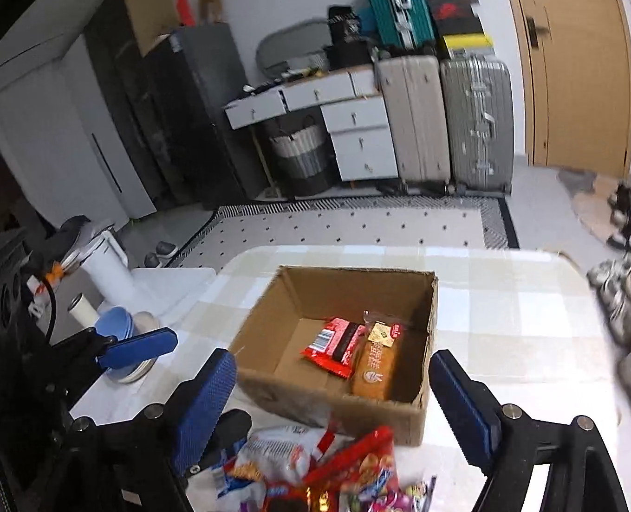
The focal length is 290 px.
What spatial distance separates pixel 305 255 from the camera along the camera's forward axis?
0.589 metres

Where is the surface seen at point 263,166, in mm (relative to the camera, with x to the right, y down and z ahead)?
(-429, -729, 2221)

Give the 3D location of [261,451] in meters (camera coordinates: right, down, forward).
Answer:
(-0.059, 0.200, 0.241)

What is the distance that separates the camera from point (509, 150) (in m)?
1.241

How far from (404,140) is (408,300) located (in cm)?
143.4

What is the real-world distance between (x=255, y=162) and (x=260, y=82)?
694 mm

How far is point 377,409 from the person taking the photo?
8.01 inches

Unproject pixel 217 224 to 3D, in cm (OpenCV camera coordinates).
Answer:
(-76.4, -25.7, 214.2)

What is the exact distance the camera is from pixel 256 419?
330 millimetres

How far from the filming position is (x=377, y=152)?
1.641m

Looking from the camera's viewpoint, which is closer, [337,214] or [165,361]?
[165,361]

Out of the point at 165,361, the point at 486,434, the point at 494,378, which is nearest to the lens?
the point at 486,434

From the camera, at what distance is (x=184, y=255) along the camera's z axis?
1.939m

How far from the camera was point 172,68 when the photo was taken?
1.589 meters

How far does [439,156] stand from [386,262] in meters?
1.293

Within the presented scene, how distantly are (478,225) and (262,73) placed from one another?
194.9 centimetres

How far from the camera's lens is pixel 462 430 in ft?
0.238

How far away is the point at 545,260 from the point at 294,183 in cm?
180.3

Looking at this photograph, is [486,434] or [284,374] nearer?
[486,434]

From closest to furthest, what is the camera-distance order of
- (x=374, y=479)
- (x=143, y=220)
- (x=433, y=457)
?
(x=374, y=479)
(x=433, y=457)
(x=143, y=220)

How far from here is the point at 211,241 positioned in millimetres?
1966

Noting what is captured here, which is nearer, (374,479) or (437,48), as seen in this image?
(374,479)

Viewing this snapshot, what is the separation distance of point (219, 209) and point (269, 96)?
3.607 feet
